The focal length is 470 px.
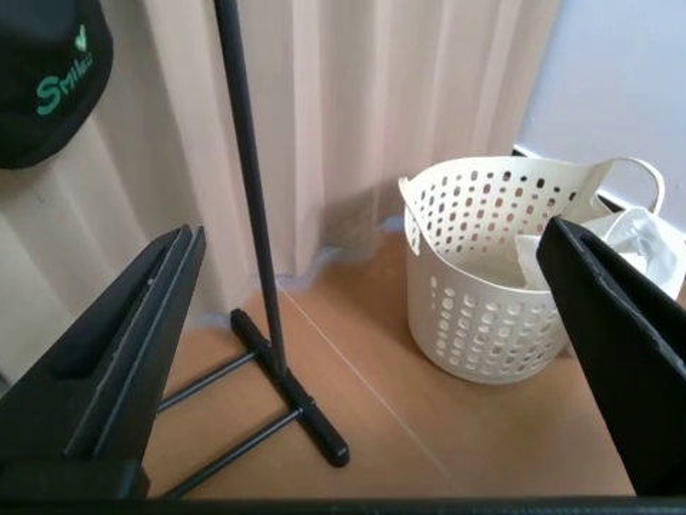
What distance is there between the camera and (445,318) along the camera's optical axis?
85.1cm

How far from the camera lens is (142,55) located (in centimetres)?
64.4

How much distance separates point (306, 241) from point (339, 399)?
0.379 m

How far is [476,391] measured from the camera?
956 millimetres

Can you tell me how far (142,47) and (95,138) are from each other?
18.0cm

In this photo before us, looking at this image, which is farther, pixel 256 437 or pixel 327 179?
pixel 327 179

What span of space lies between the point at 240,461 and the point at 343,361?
0.291 meters

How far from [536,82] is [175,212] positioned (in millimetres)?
1058

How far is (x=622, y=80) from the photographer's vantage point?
113.2 cm

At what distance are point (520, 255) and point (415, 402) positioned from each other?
357mm

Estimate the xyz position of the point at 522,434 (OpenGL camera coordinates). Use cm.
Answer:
(34.3, -33.7, -88.7)

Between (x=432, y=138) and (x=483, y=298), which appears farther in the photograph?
(x=432, y=138)

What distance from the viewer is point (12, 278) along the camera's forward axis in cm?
72.9

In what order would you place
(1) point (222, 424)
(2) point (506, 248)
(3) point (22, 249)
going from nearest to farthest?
(3) point (22, 249) → (1) point (222, 424) → (2) point (506, 248)

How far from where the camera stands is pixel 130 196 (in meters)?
0.826

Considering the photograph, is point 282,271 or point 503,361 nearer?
point 503,361

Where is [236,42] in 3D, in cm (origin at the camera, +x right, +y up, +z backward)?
(-11.1, 22.5, -48.2)

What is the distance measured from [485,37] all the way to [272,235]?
2.225 feet

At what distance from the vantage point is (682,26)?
0.996 m

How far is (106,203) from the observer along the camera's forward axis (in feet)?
2.527

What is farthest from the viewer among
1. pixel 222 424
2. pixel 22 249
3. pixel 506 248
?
pixel 506 248

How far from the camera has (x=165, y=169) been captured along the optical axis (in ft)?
2.568

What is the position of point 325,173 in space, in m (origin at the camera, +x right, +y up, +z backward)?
(-0.040, 0.190, -1.056)
